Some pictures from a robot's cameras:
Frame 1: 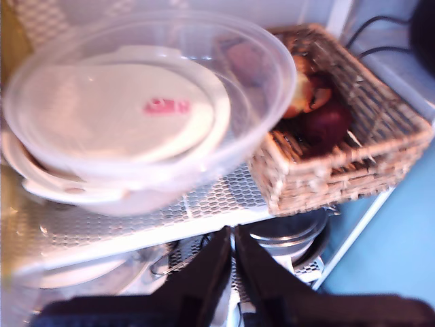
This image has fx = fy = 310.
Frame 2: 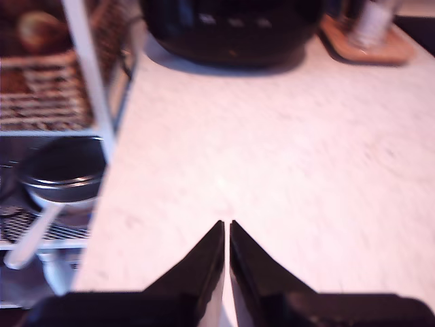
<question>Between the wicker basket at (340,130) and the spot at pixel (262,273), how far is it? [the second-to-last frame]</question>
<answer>393 millimeters</answer>
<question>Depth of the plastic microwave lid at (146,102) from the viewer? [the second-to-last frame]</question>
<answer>369 millimeters</answer>
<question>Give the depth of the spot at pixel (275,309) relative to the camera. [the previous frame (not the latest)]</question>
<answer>65 millimeters</answer>
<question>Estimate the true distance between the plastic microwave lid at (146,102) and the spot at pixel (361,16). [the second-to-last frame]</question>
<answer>444 millimeters</answer>
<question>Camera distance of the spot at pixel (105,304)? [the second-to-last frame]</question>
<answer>56 millimeters</answer>
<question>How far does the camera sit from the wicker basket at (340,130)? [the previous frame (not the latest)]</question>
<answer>441 millimeters</answer>
